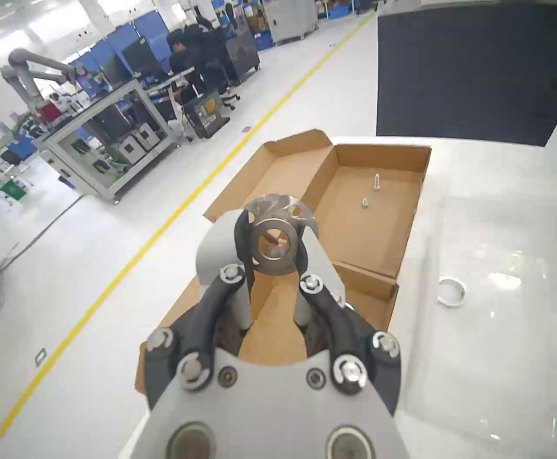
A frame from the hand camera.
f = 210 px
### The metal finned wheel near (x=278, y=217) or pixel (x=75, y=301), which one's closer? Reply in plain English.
Pretty sure it's the metal finned wheel near (x=278, y=217).

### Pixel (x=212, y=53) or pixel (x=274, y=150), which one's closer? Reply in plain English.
Pretty sure it's pixel (x=274, y=150).

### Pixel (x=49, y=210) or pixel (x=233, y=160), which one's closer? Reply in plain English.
Pretty sure it's pixel (x=233, y=160).

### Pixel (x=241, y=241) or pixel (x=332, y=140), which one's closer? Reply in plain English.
Pretty sure it's pixel (x=241, y=241).

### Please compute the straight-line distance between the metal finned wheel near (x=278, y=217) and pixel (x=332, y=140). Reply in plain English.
That's roughly 0.643 m.

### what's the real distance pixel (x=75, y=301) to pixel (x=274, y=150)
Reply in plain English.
My estimate is 2.071 m.

